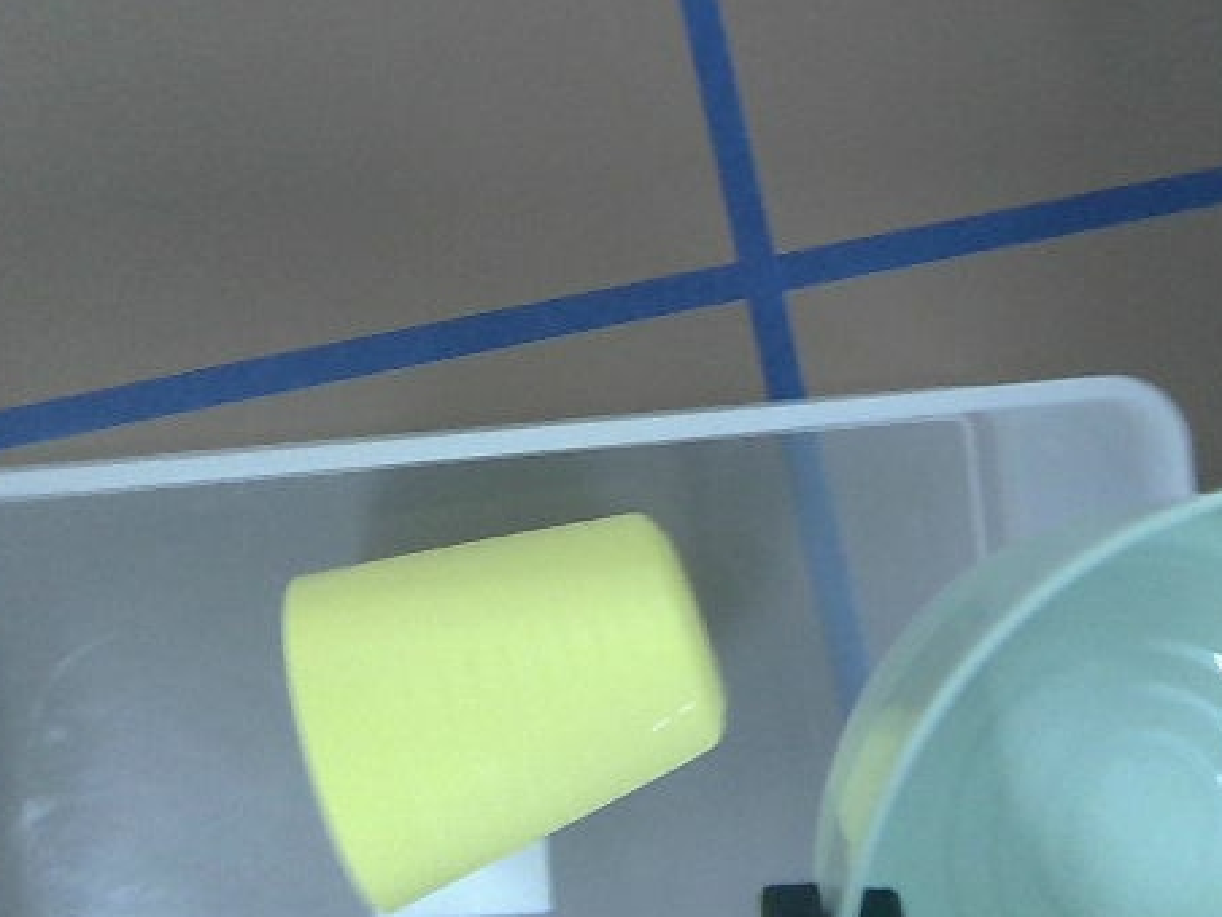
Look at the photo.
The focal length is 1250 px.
**Question:** Width across the yellow cup seen at [497, 683], please. In m, please.
**Answer:** Best guess: 0.084 meters.

